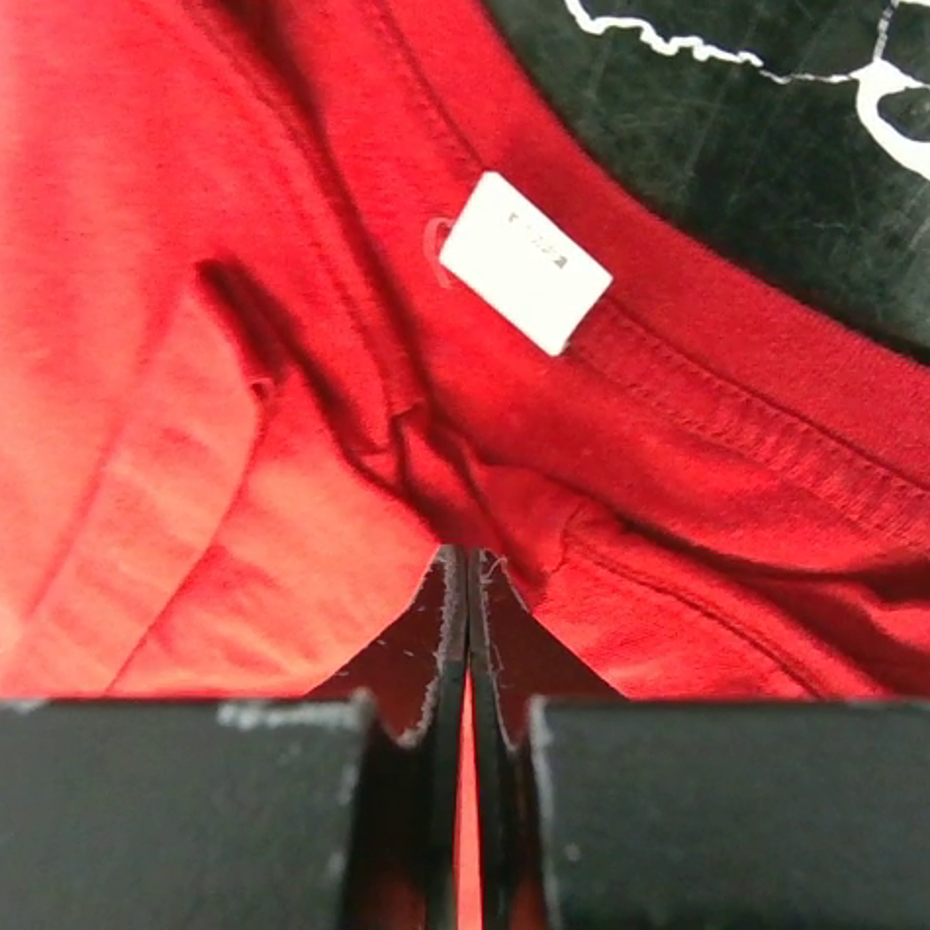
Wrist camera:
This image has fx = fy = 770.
> Would the tool's pointing direction hit within 3 centimeters of the small white tag?
no
> Determine if the end effector, advanced 6 centimeters along its pointing direction, would still be short of the small white tag.
no
> In this image, how far are the gripper's fingertips from the red cloth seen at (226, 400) in centimetres?
5.8 centimeters
